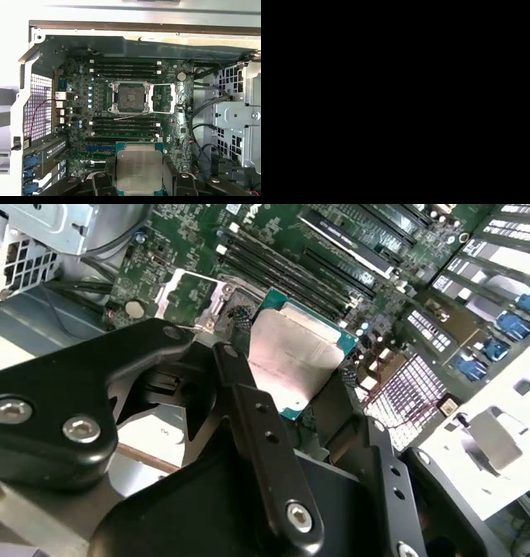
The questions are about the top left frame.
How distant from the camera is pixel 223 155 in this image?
1.149 feet

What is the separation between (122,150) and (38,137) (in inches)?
8.03

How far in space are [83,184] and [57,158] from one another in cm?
23.4

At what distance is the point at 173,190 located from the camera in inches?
4.45

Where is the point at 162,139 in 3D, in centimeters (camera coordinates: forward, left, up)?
(37.0, -7.4, -9.0)

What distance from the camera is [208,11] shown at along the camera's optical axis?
0.40 metres

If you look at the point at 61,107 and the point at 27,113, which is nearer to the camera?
the point at 27,113

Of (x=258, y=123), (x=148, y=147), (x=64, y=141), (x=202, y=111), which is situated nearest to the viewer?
(x=148, y=147)

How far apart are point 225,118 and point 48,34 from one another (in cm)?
31.8

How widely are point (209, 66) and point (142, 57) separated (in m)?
0.16

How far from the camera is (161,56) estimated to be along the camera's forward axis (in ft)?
1.16

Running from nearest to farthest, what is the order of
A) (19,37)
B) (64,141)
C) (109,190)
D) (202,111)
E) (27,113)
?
1. (109,190)
2. (19,37)
3. (27,113)
4. (64,141)
5. (202,111)

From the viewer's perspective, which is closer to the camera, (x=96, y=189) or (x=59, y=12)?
(x=96, y=189)

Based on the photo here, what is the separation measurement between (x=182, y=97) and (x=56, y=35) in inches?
11.04

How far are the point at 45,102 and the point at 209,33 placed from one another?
29.6 centimetres

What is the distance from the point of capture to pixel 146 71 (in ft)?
1.20

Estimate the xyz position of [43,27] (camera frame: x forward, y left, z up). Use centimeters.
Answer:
(21.8, 11.8, 9.9)

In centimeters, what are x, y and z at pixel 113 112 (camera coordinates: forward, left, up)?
(36.8, 3.6, -3.0)

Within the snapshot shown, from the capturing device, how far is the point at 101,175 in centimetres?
10.9

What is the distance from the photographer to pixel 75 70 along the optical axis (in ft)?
1.20

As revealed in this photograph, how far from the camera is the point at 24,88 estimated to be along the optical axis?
23.2 centimetres

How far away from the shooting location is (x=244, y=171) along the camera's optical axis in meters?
0.29

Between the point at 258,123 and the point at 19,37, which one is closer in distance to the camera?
the point at 19,37
